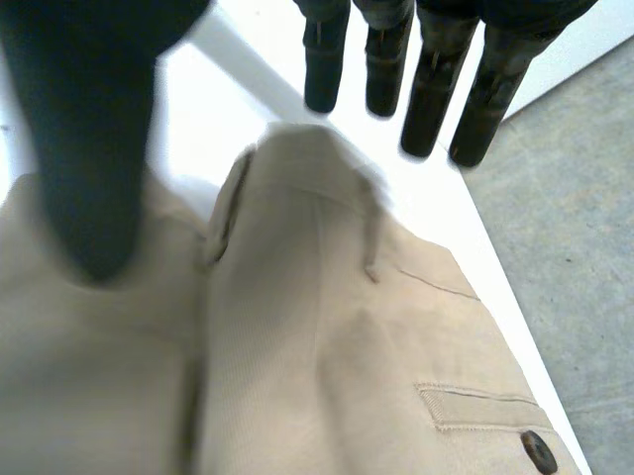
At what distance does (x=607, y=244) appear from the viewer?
0.600m

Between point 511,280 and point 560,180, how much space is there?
0.206 meters

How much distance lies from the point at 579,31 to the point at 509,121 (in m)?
0.195

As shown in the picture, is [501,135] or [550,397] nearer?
[550,397]

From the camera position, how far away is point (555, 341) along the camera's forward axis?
0.592m

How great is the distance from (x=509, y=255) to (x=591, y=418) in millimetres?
282

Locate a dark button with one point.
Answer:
(537, 450)

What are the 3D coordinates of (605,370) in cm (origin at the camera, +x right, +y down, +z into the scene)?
(40.3, 18.9, 53.3)

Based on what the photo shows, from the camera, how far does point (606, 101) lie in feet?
2.318

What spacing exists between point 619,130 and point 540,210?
18.3 cm

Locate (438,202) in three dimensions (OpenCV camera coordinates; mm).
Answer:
(210, -54, 656)

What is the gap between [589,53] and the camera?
74.0 cm

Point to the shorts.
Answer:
(326,347)

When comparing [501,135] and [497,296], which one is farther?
[501,135]

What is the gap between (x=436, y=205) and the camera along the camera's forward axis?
642mm

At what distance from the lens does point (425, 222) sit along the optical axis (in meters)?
0.565

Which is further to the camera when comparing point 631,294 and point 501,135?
point 501,135

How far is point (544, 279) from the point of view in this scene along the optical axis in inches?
25.43

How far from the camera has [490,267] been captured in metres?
0.661
